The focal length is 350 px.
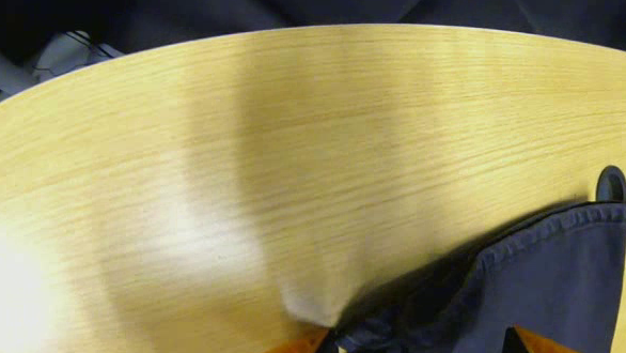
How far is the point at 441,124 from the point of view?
17.3 centimetres

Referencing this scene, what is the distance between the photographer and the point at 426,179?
0.557 ft

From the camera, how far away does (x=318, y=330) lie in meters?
0.155

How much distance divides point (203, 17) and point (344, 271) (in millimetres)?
778

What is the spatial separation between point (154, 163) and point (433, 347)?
171mm

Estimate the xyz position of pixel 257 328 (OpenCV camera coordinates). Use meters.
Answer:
(-0.032, 0.081, 0.151)

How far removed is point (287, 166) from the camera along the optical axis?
158mm

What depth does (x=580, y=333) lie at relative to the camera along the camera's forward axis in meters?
0.169

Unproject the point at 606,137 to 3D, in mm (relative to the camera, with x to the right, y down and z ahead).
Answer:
(234, -43, 202)

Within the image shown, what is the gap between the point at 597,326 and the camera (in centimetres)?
17.1

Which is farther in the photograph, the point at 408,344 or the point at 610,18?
the point at 610,18

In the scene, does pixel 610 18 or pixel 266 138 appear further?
pixel 610 18

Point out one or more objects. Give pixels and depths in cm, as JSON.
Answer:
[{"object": "table", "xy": [177, 162], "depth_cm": 15.0}]

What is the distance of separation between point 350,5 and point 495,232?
539mm

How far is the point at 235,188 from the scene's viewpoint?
0.154 m

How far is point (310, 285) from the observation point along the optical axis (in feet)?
0.514

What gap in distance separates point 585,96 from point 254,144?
0.247 meters

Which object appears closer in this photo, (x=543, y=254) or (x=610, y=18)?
(x=543, y=254)
